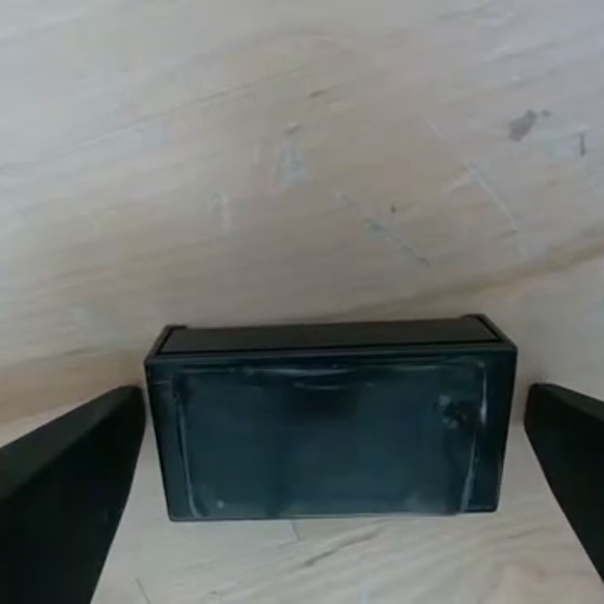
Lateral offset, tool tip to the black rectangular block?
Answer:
2 mm to the left
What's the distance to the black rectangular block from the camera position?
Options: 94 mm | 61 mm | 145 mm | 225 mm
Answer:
94 mm
